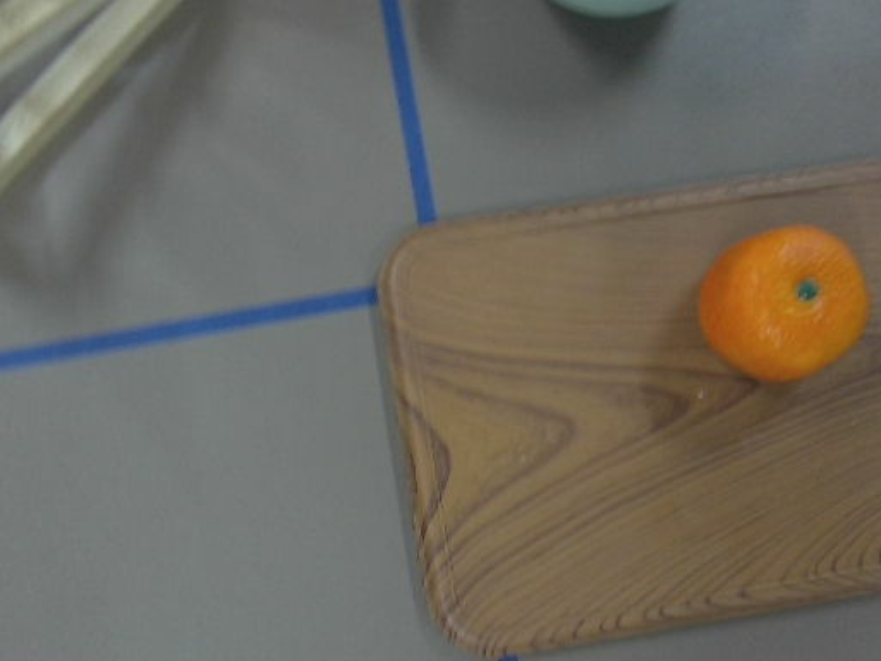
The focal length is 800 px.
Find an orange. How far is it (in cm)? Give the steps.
Pixel: (785, 292)
Edges: (750, 237), (816, 369)
Size in pixels = √((816 - 750)² + (369 - 237)²) = 148 px
Real size ≈ 6.7 cm
Distance = focal length × real size / size in pixels = 800 × 6.7 / 148 = 36.2 cm
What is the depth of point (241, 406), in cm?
41.0
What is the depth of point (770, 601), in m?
0.385
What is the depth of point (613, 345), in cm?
40.0
